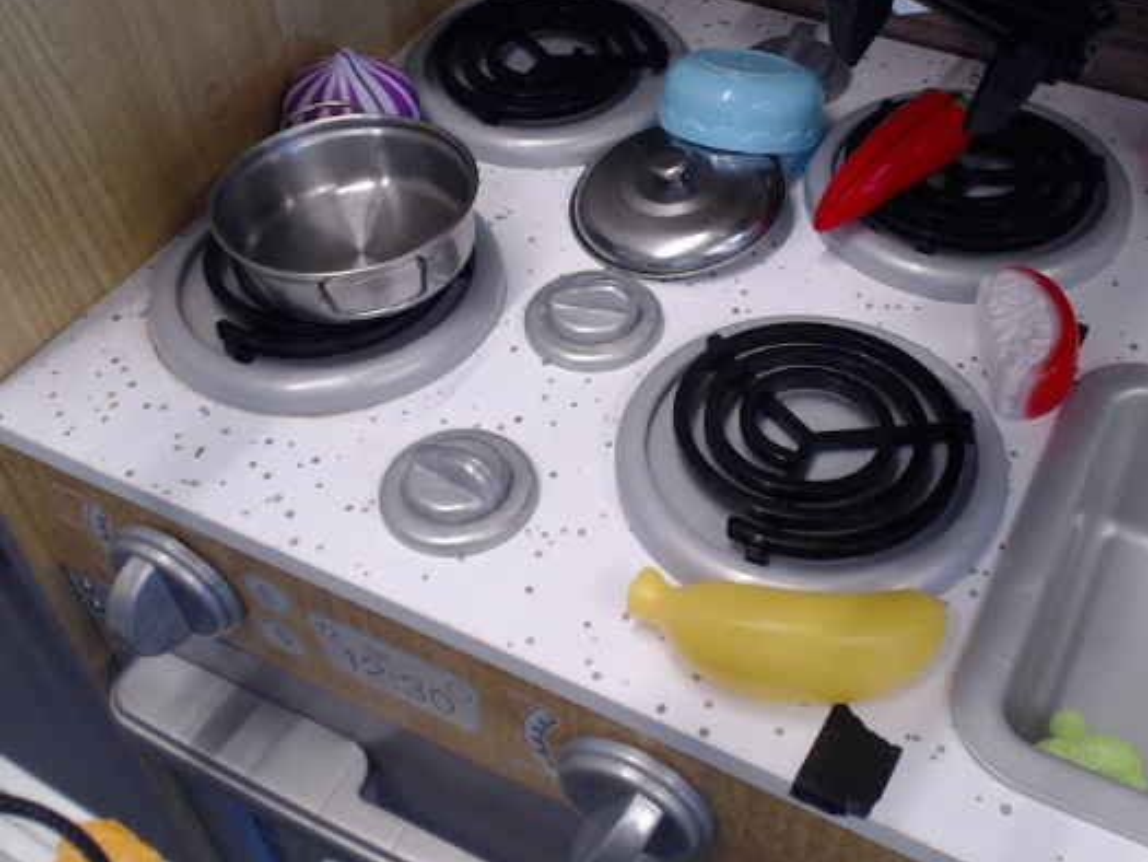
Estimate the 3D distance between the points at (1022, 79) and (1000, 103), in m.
0.02
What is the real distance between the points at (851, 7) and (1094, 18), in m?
0.08
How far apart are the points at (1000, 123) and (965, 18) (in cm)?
4.0
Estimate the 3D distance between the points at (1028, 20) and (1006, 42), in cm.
1.1
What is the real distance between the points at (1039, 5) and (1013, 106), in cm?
4.2
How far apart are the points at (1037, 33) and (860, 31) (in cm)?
6.8
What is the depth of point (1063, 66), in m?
0.42
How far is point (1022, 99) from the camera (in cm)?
43.3
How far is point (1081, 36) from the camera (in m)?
0.41
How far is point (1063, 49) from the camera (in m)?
0.42
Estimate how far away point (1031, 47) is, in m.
0.41
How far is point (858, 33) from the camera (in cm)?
45.9
